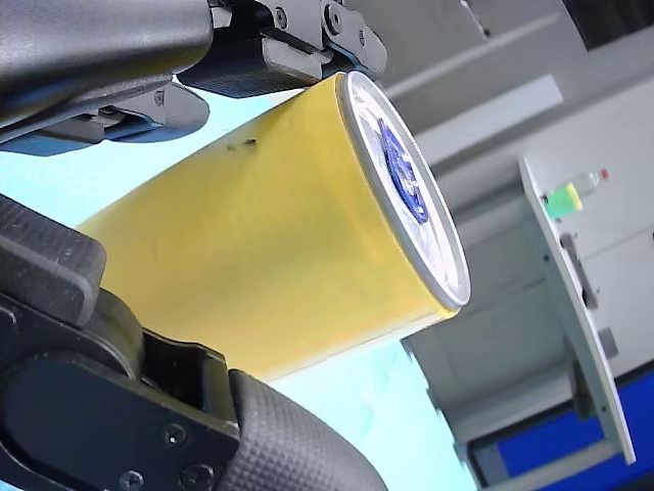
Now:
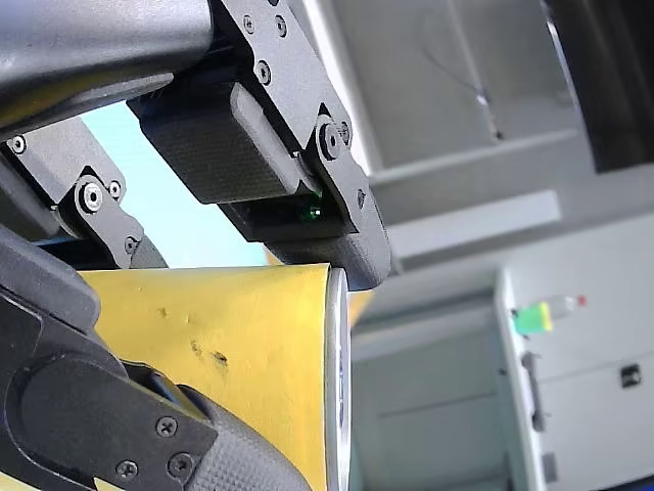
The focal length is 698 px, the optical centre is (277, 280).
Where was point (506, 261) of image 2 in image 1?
[524, 149]
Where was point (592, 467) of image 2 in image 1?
[649, 335]
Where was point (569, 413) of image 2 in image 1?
[616, 286]
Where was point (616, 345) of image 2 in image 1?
[646, 211]
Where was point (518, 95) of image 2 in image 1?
out of view
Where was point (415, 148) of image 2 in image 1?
[410, 61]
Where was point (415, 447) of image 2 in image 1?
[477, 349]
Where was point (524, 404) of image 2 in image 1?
[573, 285]
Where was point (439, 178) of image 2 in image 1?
[440, 84]
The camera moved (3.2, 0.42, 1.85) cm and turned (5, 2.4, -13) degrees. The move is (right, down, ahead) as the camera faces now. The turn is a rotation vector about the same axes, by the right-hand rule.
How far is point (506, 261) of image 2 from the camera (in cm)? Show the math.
Match in image 1: (524, 149)
Lens distortion: too large to triangulate
Depth ≈ 216.1 cm
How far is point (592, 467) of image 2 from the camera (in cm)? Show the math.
Match in image 1: (649, 335)
Lens distortion: too large to triangulate
Depth ≈ 205.5 cm
